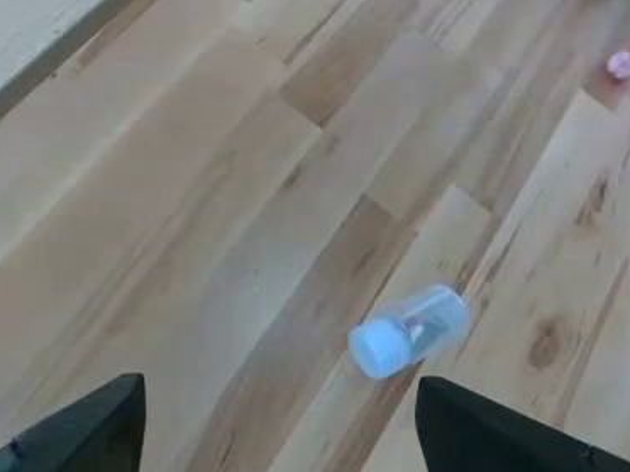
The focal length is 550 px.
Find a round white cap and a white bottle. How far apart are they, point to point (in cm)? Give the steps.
Round white cap: pixel (380, 344), depth ~ 29.6 cm
White bottle: pixel (420, 325), depth ~ 30.2 cm
Difference in the image plane ~ 2.6 cm
Depth difference = 30.2 - 29.6 = 0.6 cm
Straight-line distance = sqrt(difference in the image plane**2 + depth difference**2) = sqrt(2.6**2 + 0.6**2) = 2.7 cm
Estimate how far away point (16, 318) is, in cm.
28.4
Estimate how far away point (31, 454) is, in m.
0.071
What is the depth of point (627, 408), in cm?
35.3
